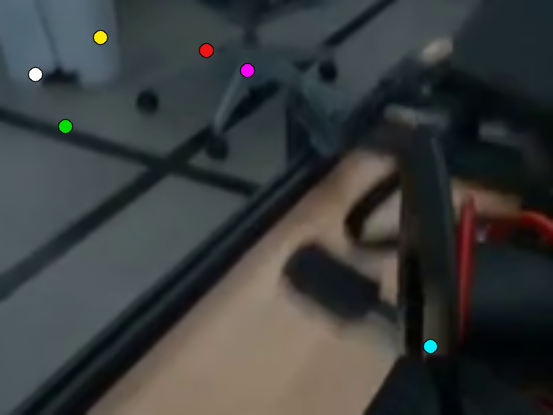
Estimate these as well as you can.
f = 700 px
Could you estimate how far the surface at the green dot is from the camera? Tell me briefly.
That's 7.6ft.
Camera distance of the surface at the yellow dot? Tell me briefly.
About 8.2ft from the camera.
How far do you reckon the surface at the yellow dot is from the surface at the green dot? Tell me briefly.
Looks like 1.2ft.
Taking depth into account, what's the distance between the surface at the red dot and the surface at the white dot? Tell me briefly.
Close to 1.9ft.
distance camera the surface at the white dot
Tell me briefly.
Roughly 8.5ft.
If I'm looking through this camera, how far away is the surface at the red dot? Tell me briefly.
Roughly 9.0ft.
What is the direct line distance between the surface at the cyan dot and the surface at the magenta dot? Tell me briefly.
Around 7.3ft.
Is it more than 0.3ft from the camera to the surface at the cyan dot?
Yes.
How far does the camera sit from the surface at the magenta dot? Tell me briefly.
That's 7.5ft.
